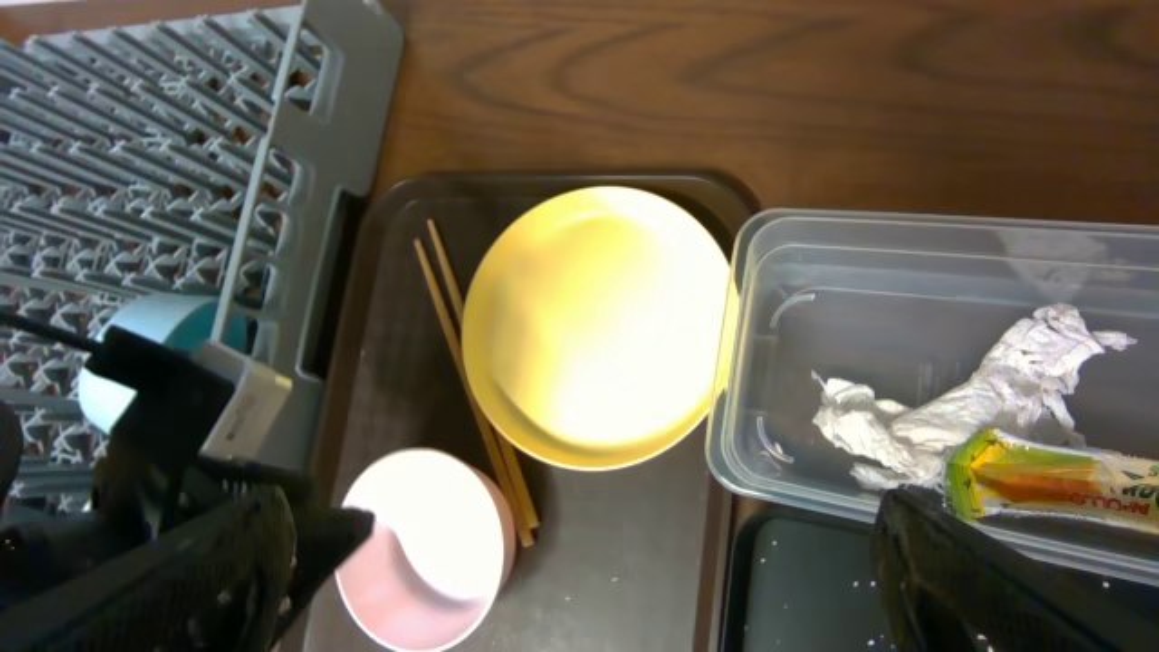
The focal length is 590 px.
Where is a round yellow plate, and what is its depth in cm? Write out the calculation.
Pixel: (593, 314)
Opposite edges: (569, 465), (614, 187)
Size in the image = sqrt((614 - 569)^2 + (465 - 187)^2) = 282 px
Real size ≈ 18.8 cm
Depth = focal length * real size / size in the image = 590 * 18.8 / 282 = 39.3 cm
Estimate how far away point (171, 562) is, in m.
0.07
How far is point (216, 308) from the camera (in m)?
0.39
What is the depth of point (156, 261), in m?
0.52
